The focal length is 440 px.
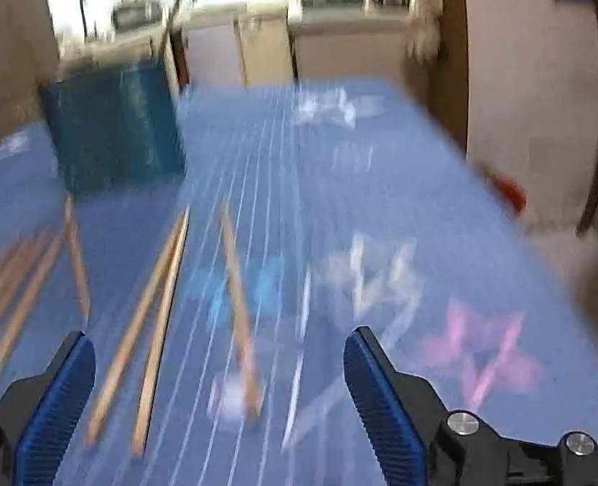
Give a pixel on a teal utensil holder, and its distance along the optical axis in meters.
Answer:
[115,131], 0.417 meters

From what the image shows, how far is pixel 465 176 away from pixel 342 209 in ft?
0.461

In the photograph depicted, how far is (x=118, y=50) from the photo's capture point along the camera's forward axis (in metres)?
1.798

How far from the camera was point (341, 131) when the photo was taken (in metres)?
0.555

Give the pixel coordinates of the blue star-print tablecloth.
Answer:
(363, 174)

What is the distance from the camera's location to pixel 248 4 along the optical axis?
2.911 m

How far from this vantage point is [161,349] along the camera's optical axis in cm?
24.9

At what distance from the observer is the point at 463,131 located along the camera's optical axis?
146.2 cm

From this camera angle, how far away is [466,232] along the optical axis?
331 millimetres

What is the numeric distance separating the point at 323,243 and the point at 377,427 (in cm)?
24.6

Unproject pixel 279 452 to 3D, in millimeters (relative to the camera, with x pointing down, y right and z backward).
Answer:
(96, -6, -188)

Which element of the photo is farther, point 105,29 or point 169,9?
point 169,9

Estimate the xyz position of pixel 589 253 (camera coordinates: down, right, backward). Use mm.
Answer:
(60, 1174, -1488)

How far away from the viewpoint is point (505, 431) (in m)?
0.183

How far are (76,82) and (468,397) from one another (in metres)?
0.432

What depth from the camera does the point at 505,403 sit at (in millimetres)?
197

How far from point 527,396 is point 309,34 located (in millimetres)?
1577

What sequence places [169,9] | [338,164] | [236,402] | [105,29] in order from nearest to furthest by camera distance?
[236,402] → [338,164] → [105,29] → [169,9]

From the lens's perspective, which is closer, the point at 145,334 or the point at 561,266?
the point at 145,334
